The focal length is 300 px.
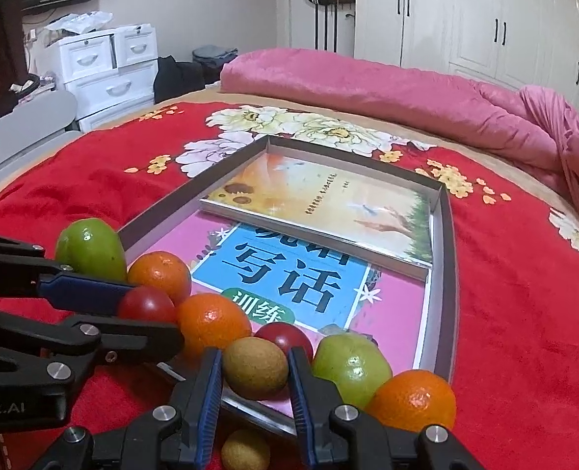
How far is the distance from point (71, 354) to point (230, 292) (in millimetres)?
126

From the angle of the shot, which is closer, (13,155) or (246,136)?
(246,136)

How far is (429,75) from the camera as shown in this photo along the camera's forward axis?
0.927m

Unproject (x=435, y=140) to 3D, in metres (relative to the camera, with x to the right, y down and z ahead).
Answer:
(0.309, -0.207, 0.563)

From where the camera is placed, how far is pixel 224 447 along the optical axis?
0.348 ft

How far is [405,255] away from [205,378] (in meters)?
0.178

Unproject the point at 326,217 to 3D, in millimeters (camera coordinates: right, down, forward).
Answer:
(31, -15, 254)

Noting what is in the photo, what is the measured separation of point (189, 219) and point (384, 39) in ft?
8.462

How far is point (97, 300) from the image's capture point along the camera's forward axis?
12.2 centimetres

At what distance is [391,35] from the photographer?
1.984m

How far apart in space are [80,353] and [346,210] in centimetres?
23.7

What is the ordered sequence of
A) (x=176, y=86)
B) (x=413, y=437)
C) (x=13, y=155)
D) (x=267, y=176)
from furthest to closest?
(x=176, y=86) → (x=13, y=155) → (x=267, y=176) → (x=413, y=437)

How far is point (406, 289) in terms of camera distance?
0.207 m

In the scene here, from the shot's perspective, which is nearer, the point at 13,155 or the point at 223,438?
the point at 223,438

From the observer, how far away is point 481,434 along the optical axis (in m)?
0.114

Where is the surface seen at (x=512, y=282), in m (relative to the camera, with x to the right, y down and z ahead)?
(0.202, 0.033, 0.213)

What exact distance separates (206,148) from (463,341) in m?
0.359

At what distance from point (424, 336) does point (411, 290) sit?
0.040 meters

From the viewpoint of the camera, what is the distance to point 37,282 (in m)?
0.100

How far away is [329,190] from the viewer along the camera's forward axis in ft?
0.984

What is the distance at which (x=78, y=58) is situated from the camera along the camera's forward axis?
35.52 inches

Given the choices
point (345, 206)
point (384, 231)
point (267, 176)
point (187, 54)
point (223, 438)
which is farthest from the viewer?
point (187, 54)

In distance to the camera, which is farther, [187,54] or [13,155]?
[187,54]
